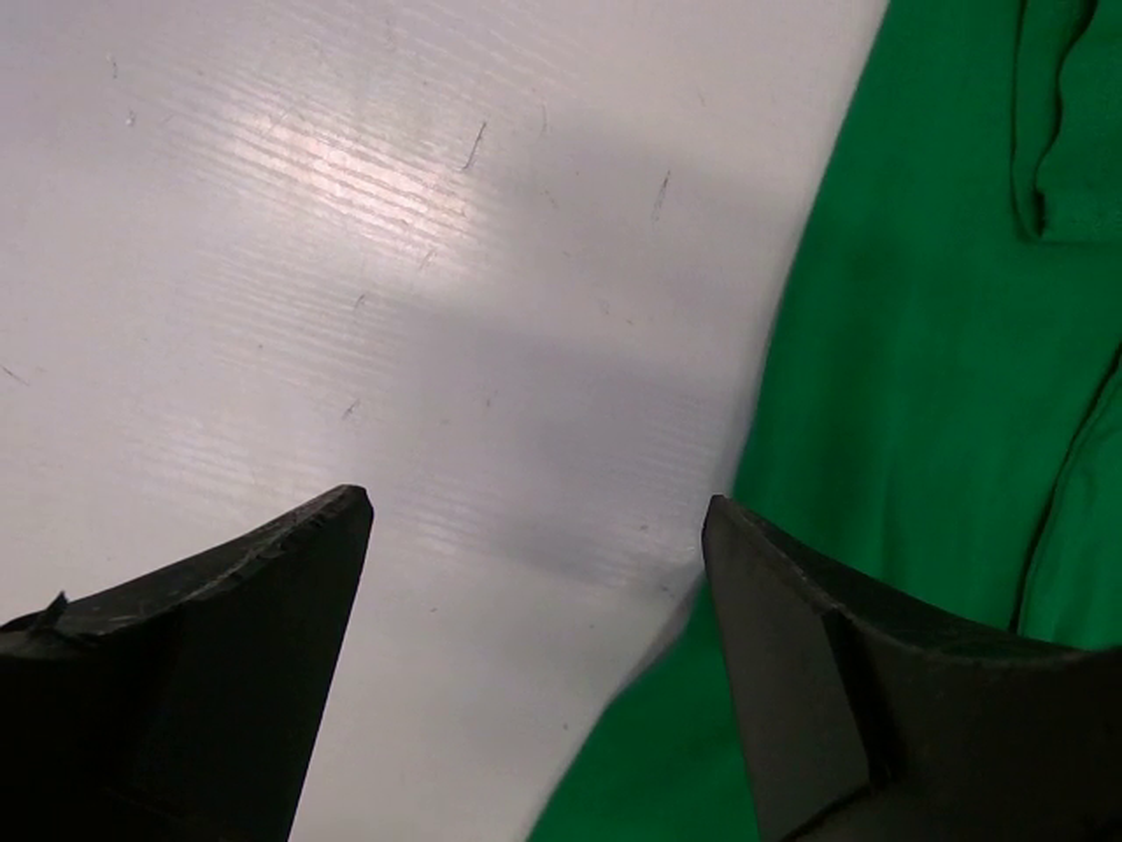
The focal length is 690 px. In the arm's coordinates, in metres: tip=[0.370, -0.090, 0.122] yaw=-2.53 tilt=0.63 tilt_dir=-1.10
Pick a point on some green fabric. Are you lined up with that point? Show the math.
Green fabric: at (937, 421)
Where the gripper would land if lowered vertically: (518, 400)
Gap right in the picture ≈ 0.154 m
Gap up in the picture ≈ -0.008 m
Picture right, in the arm's axes = (cos(yaw), sin(yaw)) = (cos(-2.53), sin(-2.53)) = (-0.819, -0.574)
Picture up, in the arm's axes = (-sin(yaw), cos(yaw)) = (0.574, -0.819)
Move = gap right * picture right + gap up * picture up = 0.154 * (-0.819, -0.574) + (-0.008) * (0.574, -0.819) = (-0.131, -0.082) m
Goal = tip + move = (0.370, -0.090) + (-0.131, -0.082) = (0.239, -0.172) m
Length of the move = sqrt((-0.131)^2 + (-0.082)^2) = 0.155 m
Lined up (within 0.02 m)? 0.155 >= 0.02, so no
